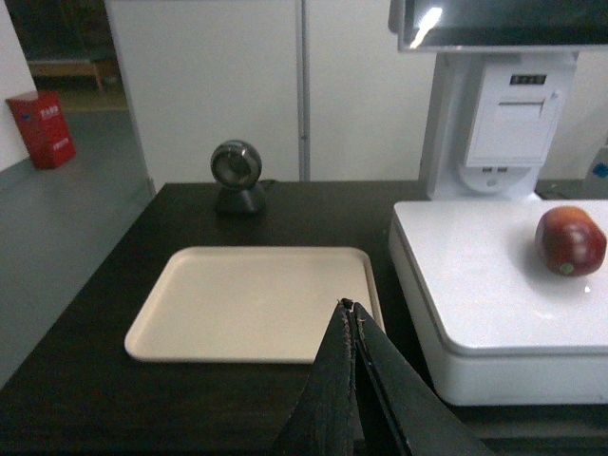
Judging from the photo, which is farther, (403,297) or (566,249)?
(403,297)

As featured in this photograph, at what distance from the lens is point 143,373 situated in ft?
1.345

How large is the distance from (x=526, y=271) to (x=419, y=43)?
0.298 metres

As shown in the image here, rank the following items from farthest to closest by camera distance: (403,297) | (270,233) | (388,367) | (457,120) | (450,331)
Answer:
(270,233), (457,120), (403,297), (450,331), (388,367)

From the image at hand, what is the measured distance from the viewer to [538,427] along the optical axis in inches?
13.75

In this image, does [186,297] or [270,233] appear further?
[270,233]

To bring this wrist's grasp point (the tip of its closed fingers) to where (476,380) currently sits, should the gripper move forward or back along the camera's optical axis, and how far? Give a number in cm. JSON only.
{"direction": "forward", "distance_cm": 24.3}

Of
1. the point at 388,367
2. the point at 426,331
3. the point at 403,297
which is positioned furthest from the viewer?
the point at 403,297

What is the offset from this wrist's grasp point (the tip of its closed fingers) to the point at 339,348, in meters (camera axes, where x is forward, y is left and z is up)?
(-0.020, 0.004, -0.001)

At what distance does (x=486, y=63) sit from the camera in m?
0.506

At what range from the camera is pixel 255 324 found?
473mm

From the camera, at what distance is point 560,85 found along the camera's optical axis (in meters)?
0.522

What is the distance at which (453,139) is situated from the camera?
59.2 cm

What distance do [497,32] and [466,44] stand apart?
3.8 centimetres

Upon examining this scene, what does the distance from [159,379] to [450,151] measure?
518mm

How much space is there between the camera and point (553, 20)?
1.488 ft

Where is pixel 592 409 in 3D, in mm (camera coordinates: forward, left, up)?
(362, -265, -168)

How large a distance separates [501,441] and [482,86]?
0.435 m

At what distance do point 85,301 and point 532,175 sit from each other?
0.703 metres

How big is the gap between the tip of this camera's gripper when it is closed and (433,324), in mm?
301

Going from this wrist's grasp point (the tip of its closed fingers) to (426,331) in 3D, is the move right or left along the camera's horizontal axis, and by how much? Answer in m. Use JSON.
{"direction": "right", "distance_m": 0.107}

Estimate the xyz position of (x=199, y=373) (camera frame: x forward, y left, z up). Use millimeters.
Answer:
(411, 127, -151)

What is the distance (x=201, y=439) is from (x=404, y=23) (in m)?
0.506

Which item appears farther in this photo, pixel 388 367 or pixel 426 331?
pixel 426 331

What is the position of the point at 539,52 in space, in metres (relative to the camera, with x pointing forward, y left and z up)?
(0.502, -0.297, 0.244)

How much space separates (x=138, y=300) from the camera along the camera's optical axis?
0.512m

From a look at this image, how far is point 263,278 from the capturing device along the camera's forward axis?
0.553 metres
